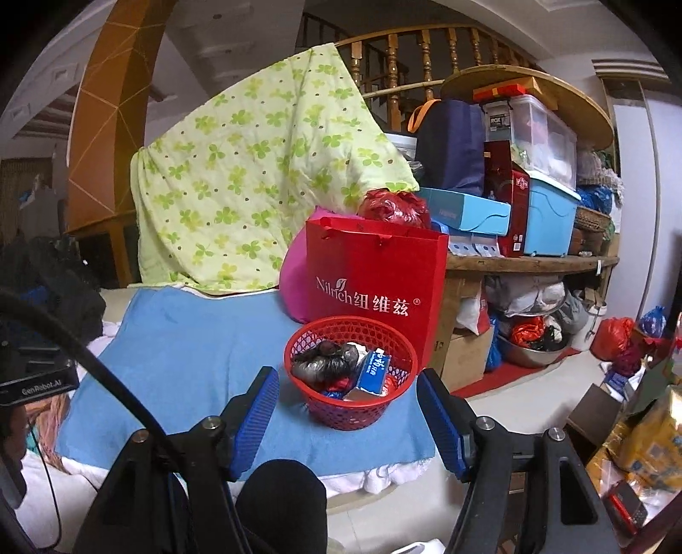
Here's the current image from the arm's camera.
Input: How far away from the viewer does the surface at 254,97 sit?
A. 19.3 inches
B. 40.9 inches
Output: B. 40.9 inches
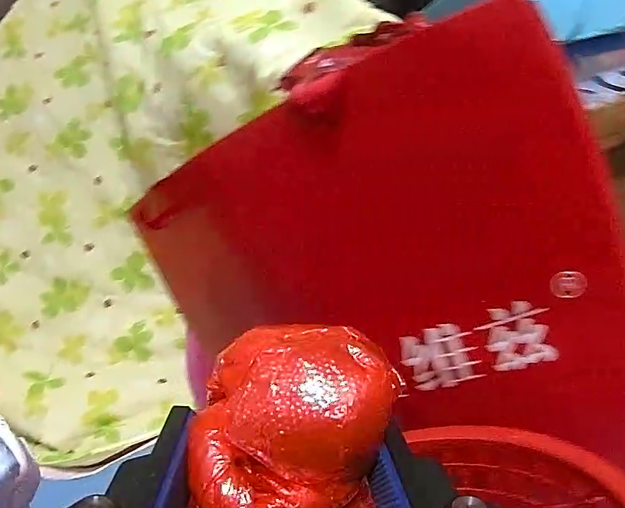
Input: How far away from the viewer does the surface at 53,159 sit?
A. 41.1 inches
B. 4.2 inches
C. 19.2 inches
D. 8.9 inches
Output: A. 41.1 inches
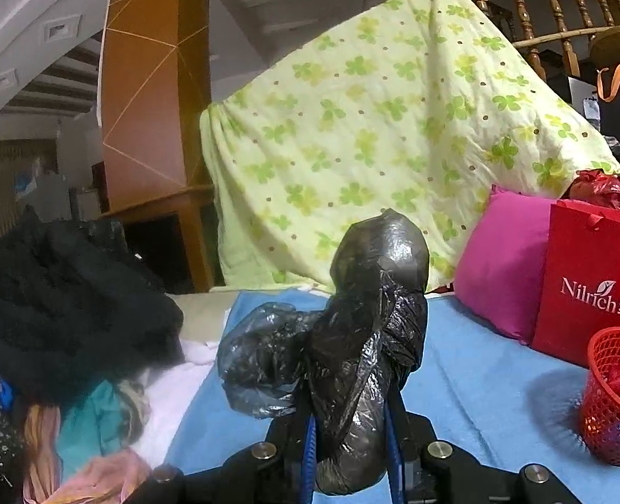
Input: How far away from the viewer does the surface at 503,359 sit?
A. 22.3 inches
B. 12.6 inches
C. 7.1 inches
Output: A. 22.3 inches
